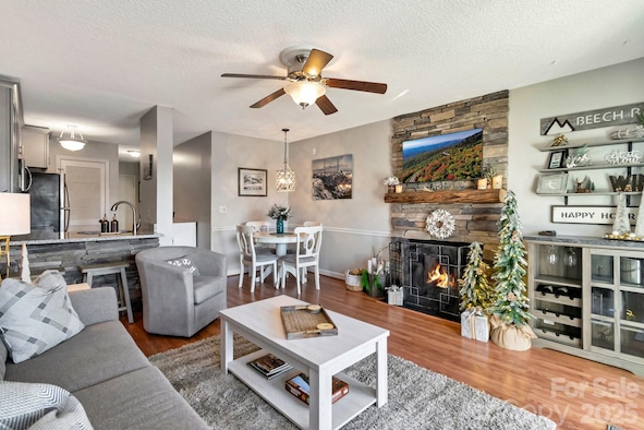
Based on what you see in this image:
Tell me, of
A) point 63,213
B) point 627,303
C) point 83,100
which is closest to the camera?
point 627,303

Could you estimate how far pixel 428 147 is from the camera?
3.93 meters

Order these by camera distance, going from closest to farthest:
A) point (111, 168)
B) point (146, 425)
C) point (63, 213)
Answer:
1. point (146, 425)
2. point (63, 213)
3. point (111, 168)

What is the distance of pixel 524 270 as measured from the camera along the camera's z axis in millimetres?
2913

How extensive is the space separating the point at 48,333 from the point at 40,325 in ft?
0.19

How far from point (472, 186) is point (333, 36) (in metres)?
2.36

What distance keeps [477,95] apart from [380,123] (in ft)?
4.52

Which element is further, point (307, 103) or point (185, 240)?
point (185, 240)

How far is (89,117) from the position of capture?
420 centimetres

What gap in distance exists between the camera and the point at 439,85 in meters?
3.14

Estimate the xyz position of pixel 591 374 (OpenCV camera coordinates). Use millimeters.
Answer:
(2018, 1196, 2372)

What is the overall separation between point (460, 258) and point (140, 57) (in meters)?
3.70

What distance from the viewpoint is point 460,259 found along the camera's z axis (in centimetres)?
353

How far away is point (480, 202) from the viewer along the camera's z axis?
3.39m

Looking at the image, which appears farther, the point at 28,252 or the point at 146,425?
the point at 28,252

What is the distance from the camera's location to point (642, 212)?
8.07ft

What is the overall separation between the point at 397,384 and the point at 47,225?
5398 mm

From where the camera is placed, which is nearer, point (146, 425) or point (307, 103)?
point (146, 425)

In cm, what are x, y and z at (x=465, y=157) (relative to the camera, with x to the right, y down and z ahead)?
(168, -67, 360)

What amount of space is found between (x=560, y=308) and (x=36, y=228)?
21.6 feet

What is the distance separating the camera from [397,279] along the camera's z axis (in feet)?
14.0

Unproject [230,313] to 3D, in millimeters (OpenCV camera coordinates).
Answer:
(-643, 688, 2140)

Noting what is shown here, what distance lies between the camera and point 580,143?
2832 mm
